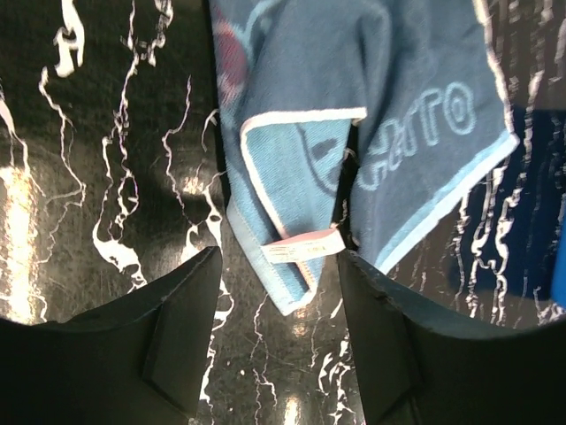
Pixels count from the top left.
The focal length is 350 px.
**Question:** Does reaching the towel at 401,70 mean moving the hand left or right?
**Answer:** Right.

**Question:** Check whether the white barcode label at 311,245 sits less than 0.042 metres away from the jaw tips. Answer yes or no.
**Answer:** No.

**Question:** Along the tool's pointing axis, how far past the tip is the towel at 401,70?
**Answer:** 15.8 centimetres.

